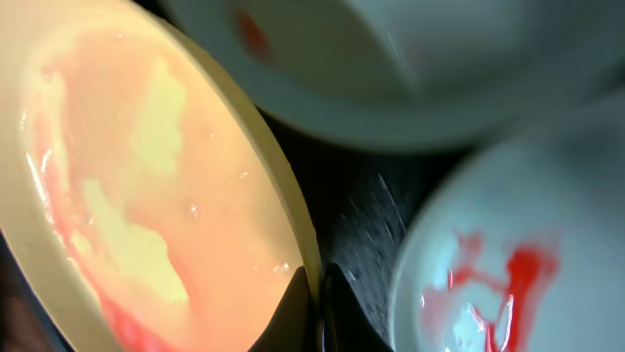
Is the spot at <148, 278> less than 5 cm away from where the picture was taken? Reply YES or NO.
NO.
